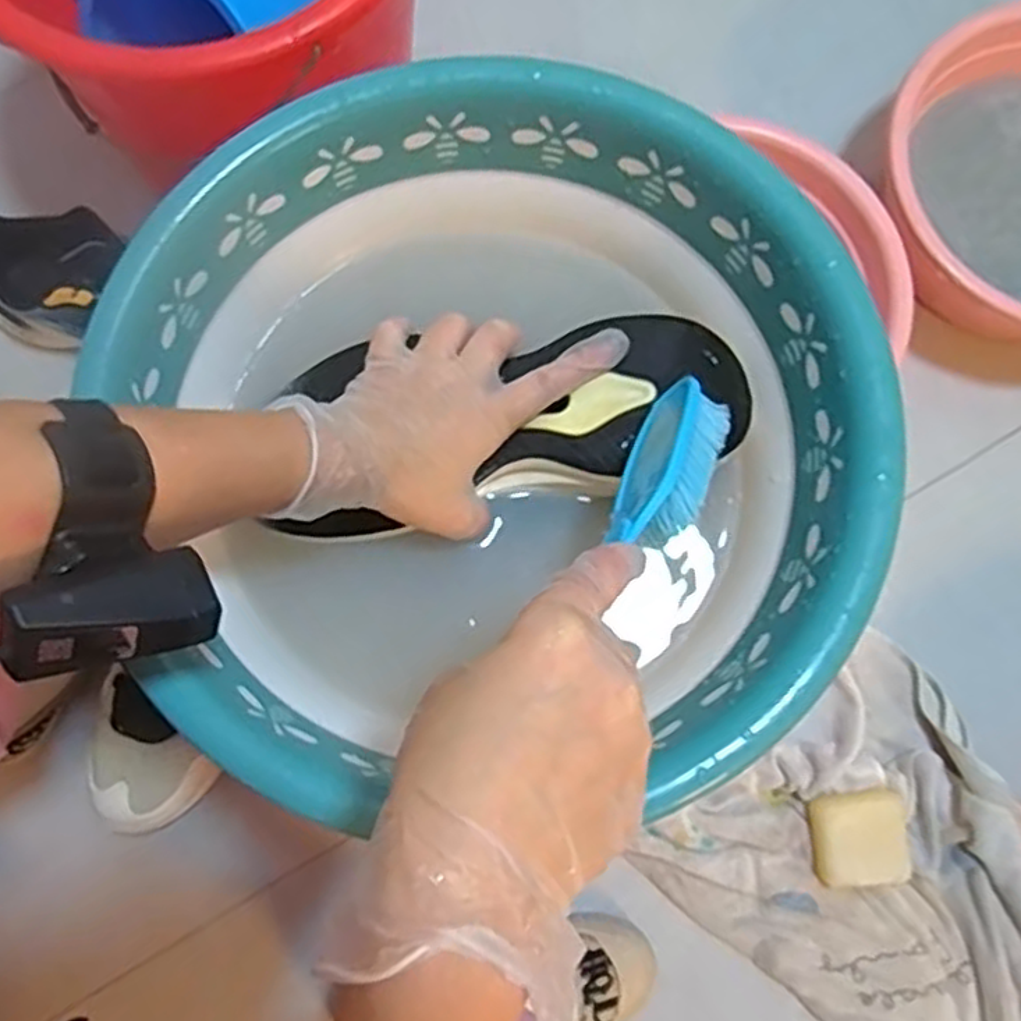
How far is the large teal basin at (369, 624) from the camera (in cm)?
44.0
